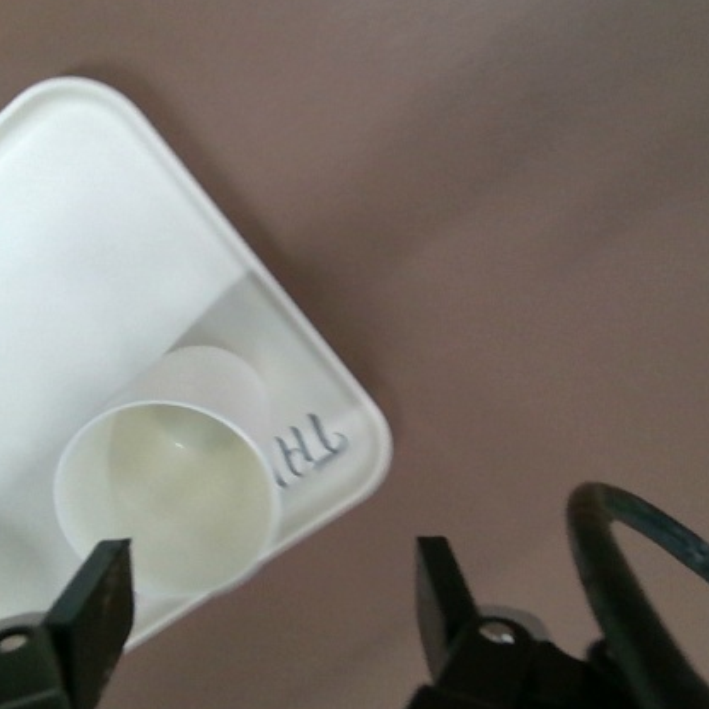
**Question:** In tool terms, how much left/right and up/down until the tool tip points at the tray at 63,254?
A: left: 0.10 meters / down: 0.07 meters
B: right: 0.10 meters / down: 0.07 meters
C: right: 0.10 meters / up: 0.07 meters
D: left: 0.10 meters / up: 0.07 meters
**Answer:** D

**Question:** How far do the fingertips need to slide left or right to match up with the cup at 169,472?
A: left: 0.05 meters
B: right: 0.05 meters
**Answer:** A

**Question:** What advance is still needed to bring the fingertips level with the cup at 169,472?
A: 0.25 meters
B: 0.13 meters
C: 0.07 meters
D: 0.04 meters
**Answer:** B

